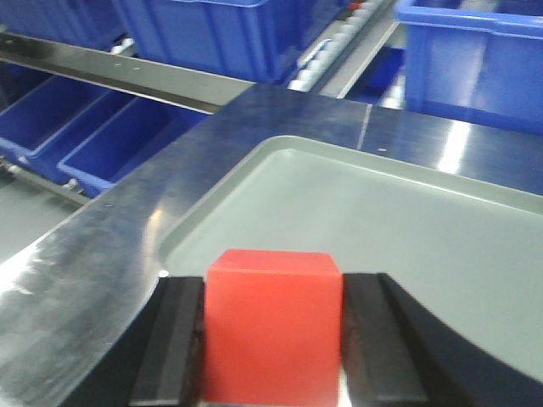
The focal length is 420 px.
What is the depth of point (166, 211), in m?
0.445
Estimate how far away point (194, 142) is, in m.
0.547
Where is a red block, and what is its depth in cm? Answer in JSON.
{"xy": [273, 306], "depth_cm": 9.9}
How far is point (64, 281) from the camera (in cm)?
38.6
